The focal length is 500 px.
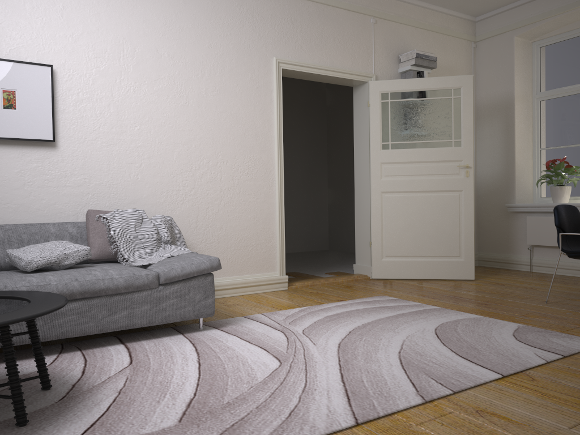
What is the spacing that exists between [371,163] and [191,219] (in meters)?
2.10

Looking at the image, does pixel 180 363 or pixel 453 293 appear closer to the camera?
pixel 180 363

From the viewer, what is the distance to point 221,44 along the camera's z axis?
15.0ft

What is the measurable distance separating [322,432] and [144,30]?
3.63 metres

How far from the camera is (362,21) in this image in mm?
5474

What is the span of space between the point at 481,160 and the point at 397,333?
13.1 feet

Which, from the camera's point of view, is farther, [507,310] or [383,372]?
[507,310]

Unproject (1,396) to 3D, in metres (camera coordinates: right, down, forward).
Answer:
(-1.19, 0.69, 1.93)

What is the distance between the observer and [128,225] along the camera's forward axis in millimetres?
3656

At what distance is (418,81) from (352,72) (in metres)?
0.71

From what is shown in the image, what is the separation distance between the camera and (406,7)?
583cm

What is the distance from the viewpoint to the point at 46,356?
2819 millimetres

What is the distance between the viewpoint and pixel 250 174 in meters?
4.75

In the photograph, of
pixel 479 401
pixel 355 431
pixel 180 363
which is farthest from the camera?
pixel 180 363

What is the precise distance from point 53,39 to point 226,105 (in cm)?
146

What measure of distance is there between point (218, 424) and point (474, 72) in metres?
5.86

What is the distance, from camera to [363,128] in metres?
5.62

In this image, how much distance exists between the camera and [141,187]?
4197 mm

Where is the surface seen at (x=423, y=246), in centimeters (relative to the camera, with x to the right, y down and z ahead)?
(122, 31, 541)

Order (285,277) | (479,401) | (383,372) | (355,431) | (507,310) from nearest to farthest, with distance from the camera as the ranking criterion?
(355,431)
(479,401)
(383,372)
(507,310)
(285,277)

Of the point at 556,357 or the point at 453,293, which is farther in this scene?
the point at 453,293

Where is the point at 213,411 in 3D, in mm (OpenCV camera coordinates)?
(-388, 781, 2025)

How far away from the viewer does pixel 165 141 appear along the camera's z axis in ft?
14.1
